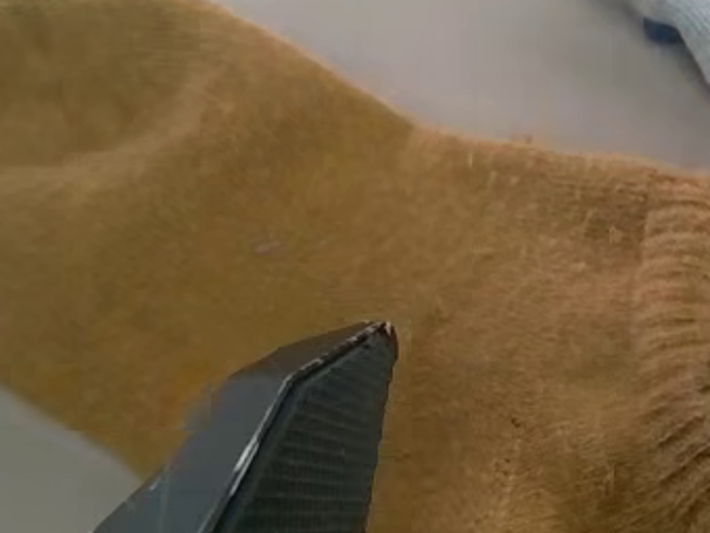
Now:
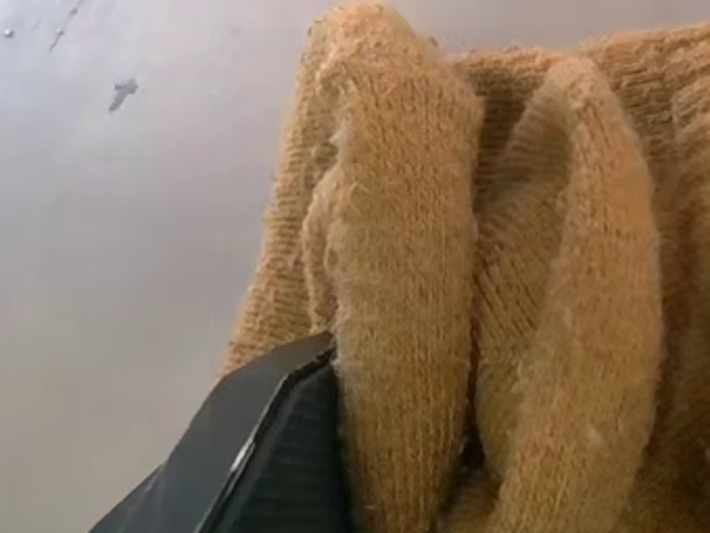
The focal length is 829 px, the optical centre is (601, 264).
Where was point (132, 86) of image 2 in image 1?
hidden
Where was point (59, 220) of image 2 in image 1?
hidden
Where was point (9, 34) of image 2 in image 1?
out of view
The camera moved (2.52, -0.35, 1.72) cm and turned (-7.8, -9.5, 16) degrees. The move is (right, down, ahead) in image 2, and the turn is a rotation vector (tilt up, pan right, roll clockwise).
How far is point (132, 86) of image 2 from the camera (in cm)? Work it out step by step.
In image 1: hidden, so can't triangulate
Depth ≈ 16.9 cm
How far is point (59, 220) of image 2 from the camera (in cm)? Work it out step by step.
In image 1: hidden, so can't triangulate
Depth ≈ 16.1 cm
